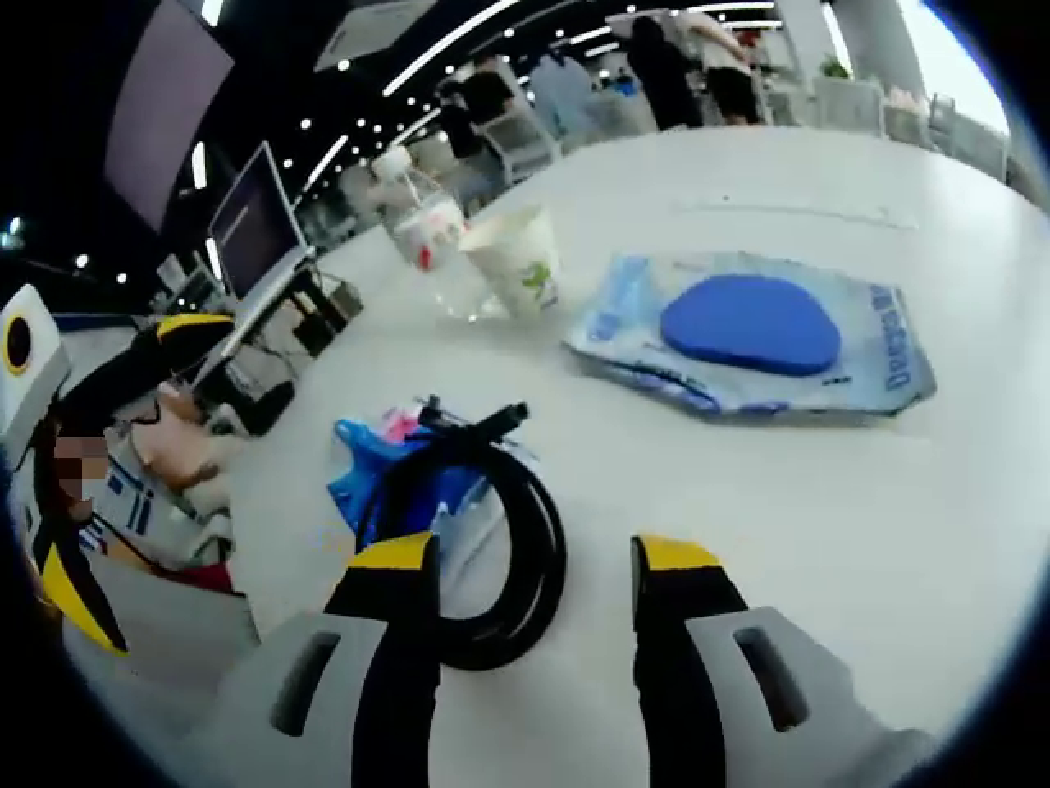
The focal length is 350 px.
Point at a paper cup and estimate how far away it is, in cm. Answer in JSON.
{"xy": [512, 247], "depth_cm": 21.8}
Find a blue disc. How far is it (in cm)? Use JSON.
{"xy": [745, 320], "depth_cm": 16.6}
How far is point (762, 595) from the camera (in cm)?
9.1
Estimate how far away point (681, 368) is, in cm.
17.2
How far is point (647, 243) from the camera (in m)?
0.29
